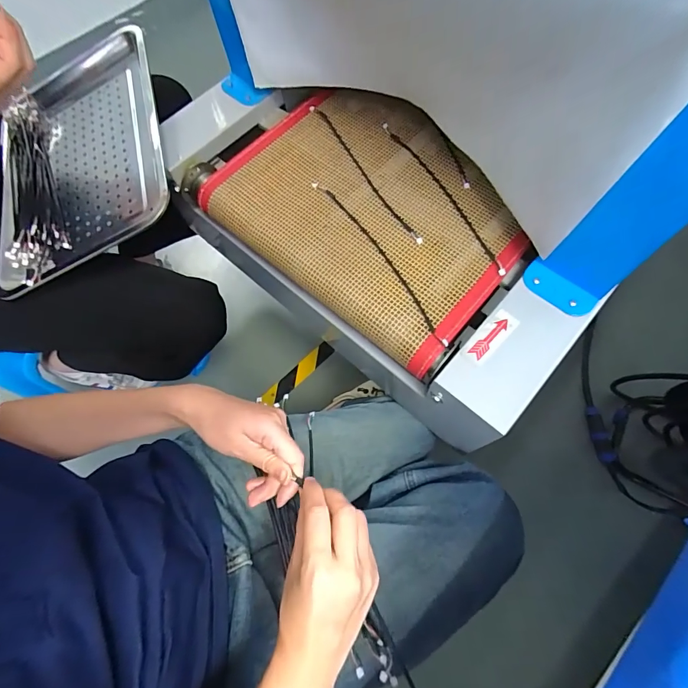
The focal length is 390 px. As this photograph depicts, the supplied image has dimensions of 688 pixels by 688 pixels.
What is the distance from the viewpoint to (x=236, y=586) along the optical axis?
376 mm

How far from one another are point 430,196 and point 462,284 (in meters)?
0.136

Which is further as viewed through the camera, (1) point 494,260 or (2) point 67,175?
(2) point 67,175

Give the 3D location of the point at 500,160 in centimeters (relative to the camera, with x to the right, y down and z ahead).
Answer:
(18.5, -21.7, 45.5)

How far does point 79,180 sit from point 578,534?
4.069 feet

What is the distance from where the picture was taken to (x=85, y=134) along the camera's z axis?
62.6 centimetres

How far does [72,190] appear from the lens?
591mm

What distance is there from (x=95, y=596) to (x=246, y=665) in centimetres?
15.0

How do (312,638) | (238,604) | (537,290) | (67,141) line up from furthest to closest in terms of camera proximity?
(67,141)
(537,290)
(238,604)
(312,638)

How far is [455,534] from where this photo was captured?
42.4cm

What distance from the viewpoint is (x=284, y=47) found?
58.7 centimetres

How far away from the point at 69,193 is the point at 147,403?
0.444 meters

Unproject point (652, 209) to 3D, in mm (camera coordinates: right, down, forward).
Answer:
(253, -110, 315)

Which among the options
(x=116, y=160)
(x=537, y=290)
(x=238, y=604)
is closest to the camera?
(x=238, y=604)

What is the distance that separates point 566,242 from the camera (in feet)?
1.300

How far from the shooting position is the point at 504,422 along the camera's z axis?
1.257 ft

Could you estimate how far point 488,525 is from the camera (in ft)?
1.436

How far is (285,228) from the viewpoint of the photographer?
516mm

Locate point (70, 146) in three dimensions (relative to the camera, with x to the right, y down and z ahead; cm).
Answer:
(-44.2, -32.0, 63.0)

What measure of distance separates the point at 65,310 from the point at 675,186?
0.768 metres

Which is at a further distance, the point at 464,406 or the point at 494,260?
the point at 494,260

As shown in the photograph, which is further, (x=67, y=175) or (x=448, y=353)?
(x=67, y=175)

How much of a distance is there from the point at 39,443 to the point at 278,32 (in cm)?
60.3
